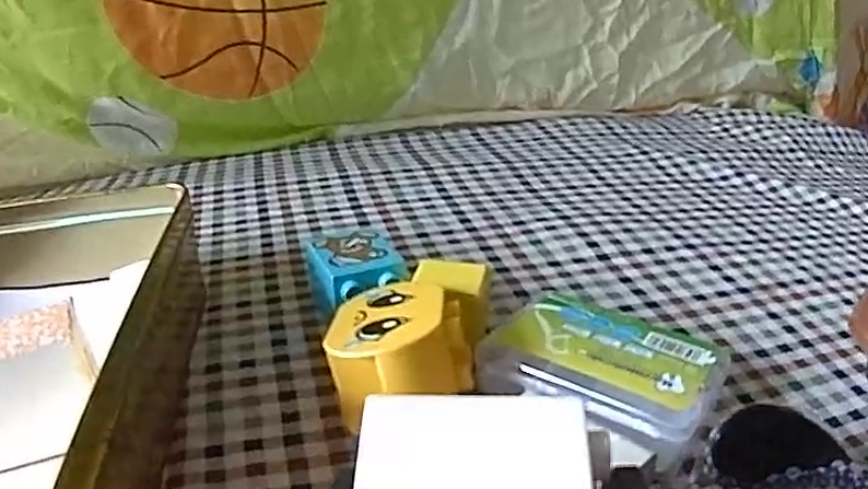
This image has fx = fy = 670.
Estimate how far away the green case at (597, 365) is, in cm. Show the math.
Actual span ≈ 7.9 cm
Endpoints: (498, 326), (710, 411)
Span in pixels = √((710 − 498)² + (411 − 326)²) = 228 px
Depth = focal length × actual span / span in pixels = 670 × 7.9 / 228 = 23.2 cm
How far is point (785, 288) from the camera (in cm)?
32.3
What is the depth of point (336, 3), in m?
0.420
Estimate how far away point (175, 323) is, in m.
0.233
